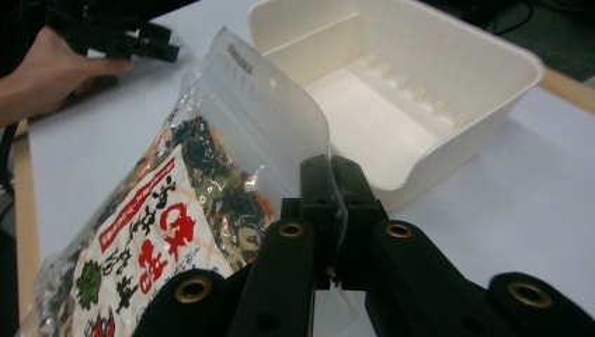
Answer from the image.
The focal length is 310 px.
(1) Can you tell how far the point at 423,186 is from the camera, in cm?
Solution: 24.7 centimeters
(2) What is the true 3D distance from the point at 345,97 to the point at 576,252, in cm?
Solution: 23.7 centimeters
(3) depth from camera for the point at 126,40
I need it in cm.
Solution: 35.7 centimeters
